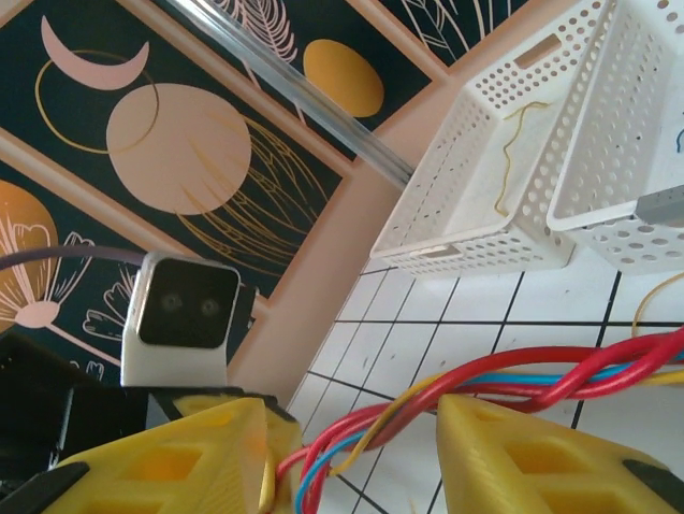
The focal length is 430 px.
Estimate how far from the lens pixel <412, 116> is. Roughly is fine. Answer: 82 cm
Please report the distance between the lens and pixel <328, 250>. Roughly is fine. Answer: 87 cm
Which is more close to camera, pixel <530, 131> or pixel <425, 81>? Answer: Pixel <530, 131>
